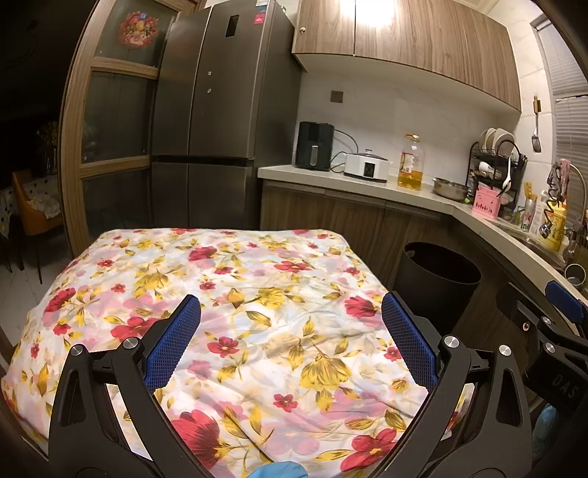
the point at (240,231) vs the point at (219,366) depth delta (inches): 17
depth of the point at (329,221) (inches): 42
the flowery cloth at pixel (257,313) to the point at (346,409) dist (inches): 8
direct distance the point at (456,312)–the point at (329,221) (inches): 30
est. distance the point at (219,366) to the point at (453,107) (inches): 73
